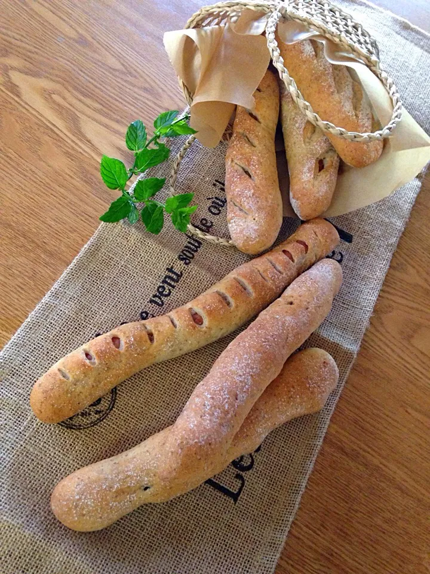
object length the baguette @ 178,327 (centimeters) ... 29.7
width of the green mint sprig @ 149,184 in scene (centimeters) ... 8.4
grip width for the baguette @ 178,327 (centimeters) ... 3.6
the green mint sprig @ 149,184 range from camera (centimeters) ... 60.8
